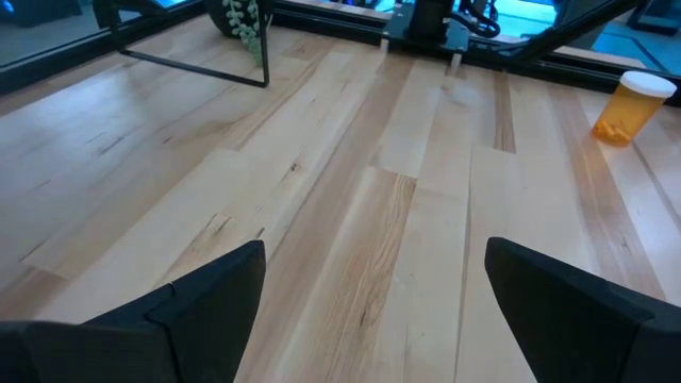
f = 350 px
Need the left-right offset of the wide orange medicine bottle at (644, 89) wrt the fingertips.
Answer: right 284 mm
Robot self-check: advance 570 mm in gripper direction; still short of the wide orange medicine bottle at (644, 89)? True or false?
Answer: false
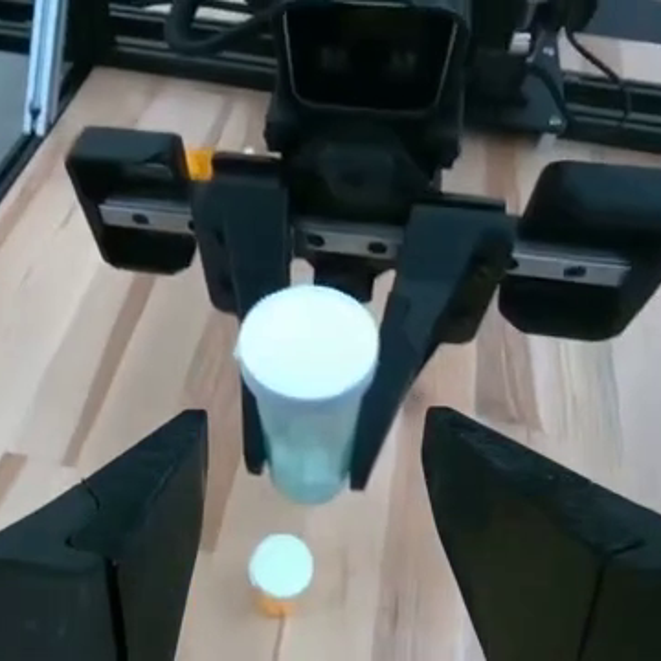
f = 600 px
Need the left-right offset of the white cap at (278, 570) wrt the fingertips.
Answer: left 4 mm
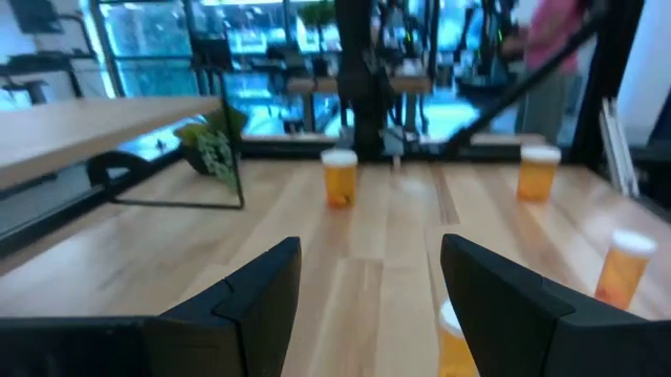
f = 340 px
Need the left-right offset of the white cap at (337, 157) wrt the fingertips.
Answer: left 14 mm
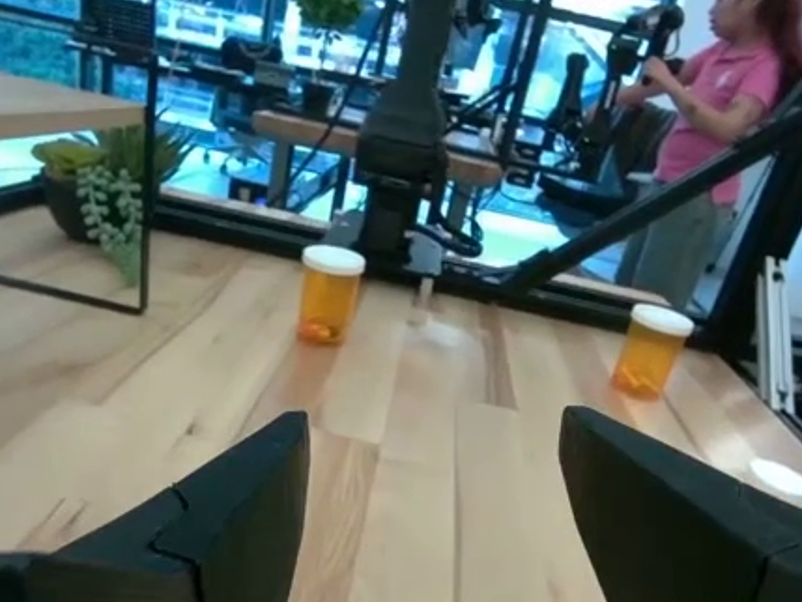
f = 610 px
Need the left-right offset of the wide orange medicine bottle at (331, 262) wrt the fingertips.
Answer: left 45 mm
